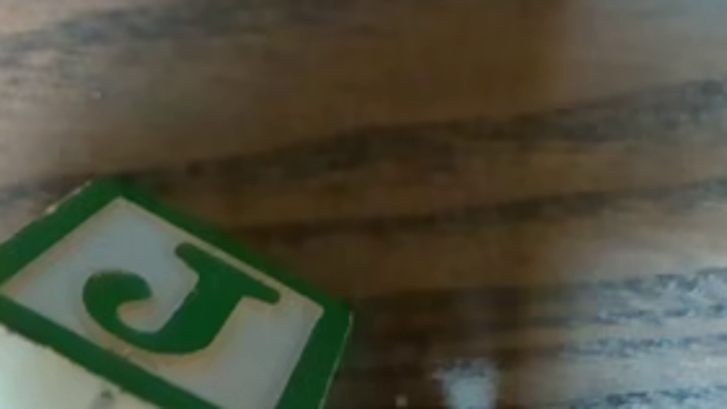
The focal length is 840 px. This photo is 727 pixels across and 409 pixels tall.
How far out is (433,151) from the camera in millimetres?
83

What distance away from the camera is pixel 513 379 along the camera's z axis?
9.0 cm

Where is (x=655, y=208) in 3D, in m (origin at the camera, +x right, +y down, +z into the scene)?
(0.029, 0.000, 0.082)

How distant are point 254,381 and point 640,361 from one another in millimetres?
42

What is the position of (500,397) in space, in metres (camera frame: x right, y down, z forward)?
(0.015, 0.021, 0.091)

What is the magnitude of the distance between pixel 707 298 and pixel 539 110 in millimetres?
27

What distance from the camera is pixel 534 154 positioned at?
0.269 ft

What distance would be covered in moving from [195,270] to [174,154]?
0.046 feet

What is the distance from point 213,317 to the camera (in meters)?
0.075

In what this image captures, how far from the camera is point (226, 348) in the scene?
0.237 ft

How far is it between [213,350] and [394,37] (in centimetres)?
3.3

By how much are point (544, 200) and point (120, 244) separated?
0.041m

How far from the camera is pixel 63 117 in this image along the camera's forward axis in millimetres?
89

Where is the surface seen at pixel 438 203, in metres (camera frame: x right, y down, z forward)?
(0.008, 0.000, 0.085)

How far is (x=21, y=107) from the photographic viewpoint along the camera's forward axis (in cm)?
8.9

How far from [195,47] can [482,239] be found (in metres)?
0.034

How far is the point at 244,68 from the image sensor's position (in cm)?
8.4

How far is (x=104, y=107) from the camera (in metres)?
0.087
